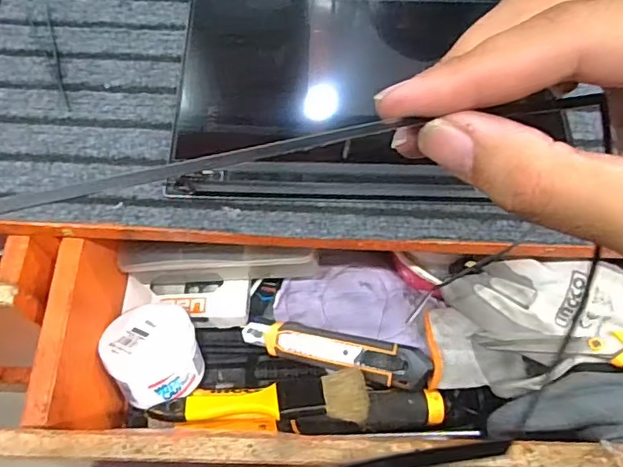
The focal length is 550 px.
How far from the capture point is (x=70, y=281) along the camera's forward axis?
418mm

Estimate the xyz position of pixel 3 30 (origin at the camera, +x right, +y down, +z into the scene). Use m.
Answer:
(-0.273, -0.179, 0.490)

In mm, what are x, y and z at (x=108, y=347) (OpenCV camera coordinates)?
(-171, 96, 457)

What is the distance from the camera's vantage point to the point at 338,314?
0.521 m

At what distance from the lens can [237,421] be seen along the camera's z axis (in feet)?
1.520

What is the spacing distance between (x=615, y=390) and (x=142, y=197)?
388mm

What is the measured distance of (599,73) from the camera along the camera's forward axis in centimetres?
13.1

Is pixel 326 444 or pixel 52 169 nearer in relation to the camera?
pixel 326 444

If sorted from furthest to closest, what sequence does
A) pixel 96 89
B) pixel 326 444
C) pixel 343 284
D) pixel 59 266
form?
pixel 343 284 → pixel 96 89 → pixel 59 266 → pixel 326 444

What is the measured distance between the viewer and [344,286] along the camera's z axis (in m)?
0.531

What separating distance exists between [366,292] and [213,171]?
0.195 metres

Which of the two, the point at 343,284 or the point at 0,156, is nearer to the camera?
the point at 0,156

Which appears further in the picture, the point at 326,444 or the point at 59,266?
the point at 59,266

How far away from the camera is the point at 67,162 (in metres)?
0.431

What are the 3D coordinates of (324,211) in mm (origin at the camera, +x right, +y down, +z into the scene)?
(10, -16, 420)

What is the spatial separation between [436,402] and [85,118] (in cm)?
38.4

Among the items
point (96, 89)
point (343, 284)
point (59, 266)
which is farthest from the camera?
point (343, 284)

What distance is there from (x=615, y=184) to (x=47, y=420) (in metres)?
0.380

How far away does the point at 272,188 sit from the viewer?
16.73 inches

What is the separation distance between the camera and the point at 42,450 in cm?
34.5

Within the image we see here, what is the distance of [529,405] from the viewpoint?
16.64 inches

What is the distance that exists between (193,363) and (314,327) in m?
0.117

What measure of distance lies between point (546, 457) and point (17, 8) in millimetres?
561
